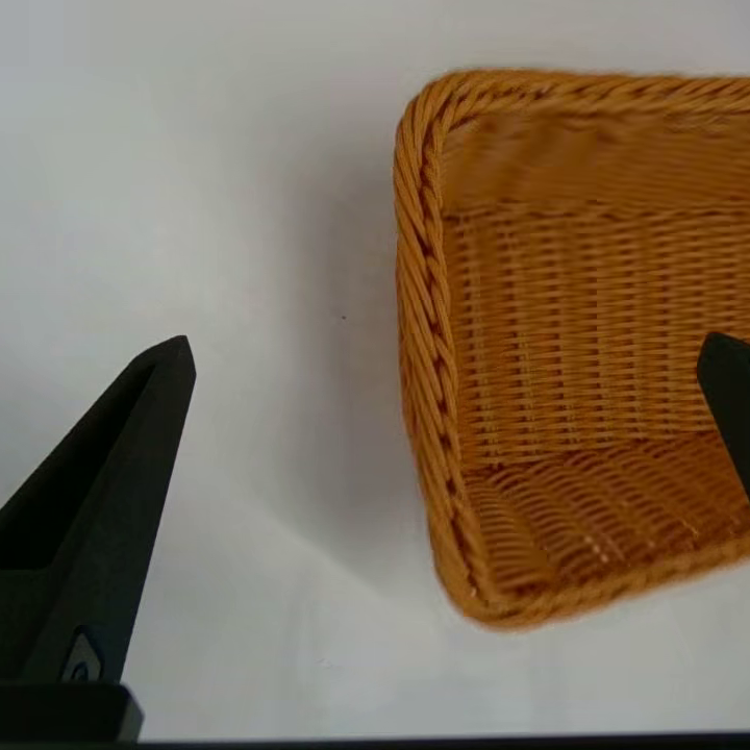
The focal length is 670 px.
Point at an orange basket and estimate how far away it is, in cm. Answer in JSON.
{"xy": [640, 211], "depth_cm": 33.9}
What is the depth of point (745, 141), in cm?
29.2
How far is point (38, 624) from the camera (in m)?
0.067
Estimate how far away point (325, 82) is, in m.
0.286
